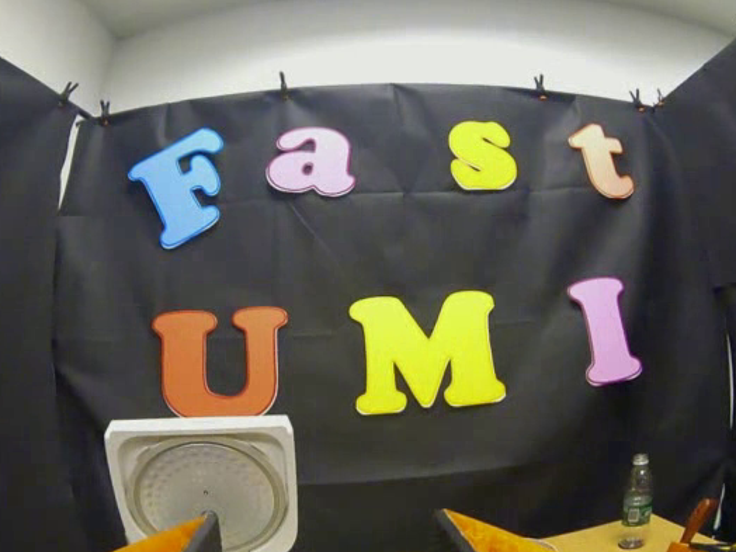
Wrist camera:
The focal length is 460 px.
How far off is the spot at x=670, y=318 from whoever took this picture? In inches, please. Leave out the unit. 40.0
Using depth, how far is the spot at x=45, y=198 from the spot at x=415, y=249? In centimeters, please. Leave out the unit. 94.4
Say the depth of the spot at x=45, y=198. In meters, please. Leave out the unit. 0.903
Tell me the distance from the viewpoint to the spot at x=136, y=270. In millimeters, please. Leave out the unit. 996
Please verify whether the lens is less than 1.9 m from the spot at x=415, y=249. Yep.
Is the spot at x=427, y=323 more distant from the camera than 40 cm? Yep.
